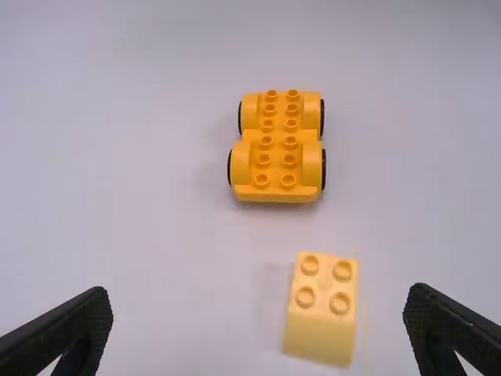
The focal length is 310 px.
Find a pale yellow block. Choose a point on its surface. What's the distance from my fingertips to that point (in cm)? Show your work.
Where the fingertips would meet: pixel (258, 302), depth ≈ 9.5 cm
Pale yellow block: pixel (322, 314), depth ≈ 13.8 cm
Forward = object depth - fingertip depth = 13.8 - 9.5 = 4.3 cm
Right of the fingertips ≈ 2.9 cm
Down from the fingertips ≈ 2.1 cm
Distance = √(forward² + right² + down²) = √(4.3² + 2.9² + 2.1²) = 5.6 cm
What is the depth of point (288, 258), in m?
0.181
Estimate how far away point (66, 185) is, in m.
0.230
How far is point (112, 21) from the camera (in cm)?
37.1
